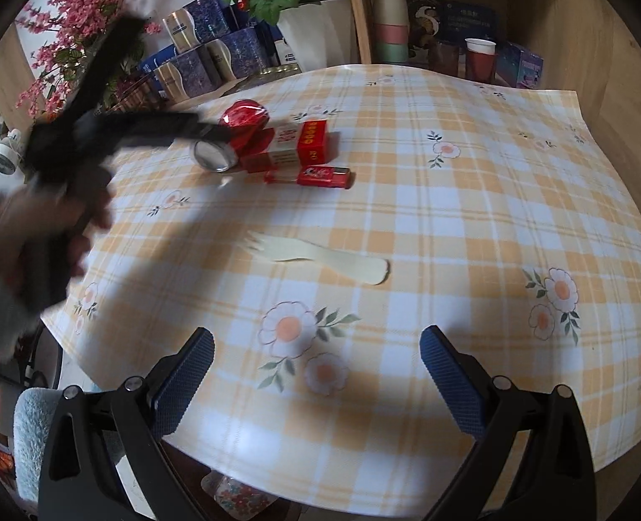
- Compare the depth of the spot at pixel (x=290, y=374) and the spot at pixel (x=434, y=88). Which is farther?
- Of the spot at pixel (x=290, y=374) and the spot at pixel (x=434, y=88), the one farther from the camera is the spot at pixel (x=434, y=88).
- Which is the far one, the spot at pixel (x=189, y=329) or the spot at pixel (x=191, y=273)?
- Depth comparison of the spot at pixel (x=189, y=329) and the spot at pixel (x=191, y=273): the farther is the spot at pixel (x=191, y=273).
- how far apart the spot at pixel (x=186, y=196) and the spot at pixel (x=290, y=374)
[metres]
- A straight line from the spot at pixel (x=186, y=196) to the spot at pixel (x=290, y=374) would be 0.236 m long.
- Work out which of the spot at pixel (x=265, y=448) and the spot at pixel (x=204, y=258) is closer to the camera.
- In the depth comparison of the spot at pixel (x=265, y=448) and the spot at pixel (x=204, y=258), the closer one is the spot at pixel (x=265, y=448).
